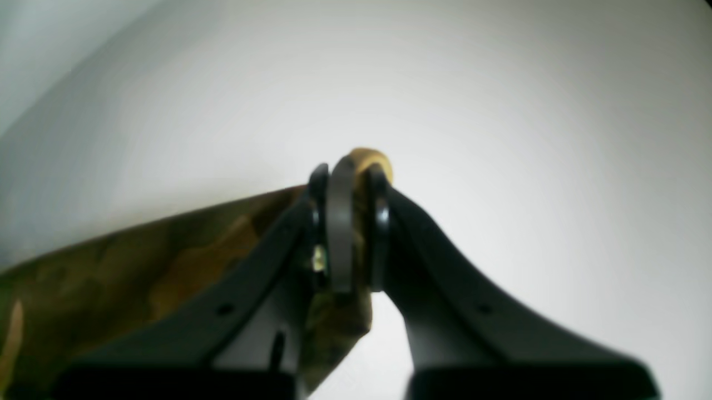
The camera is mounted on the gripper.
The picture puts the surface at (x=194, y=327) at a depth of 0.054 metres.
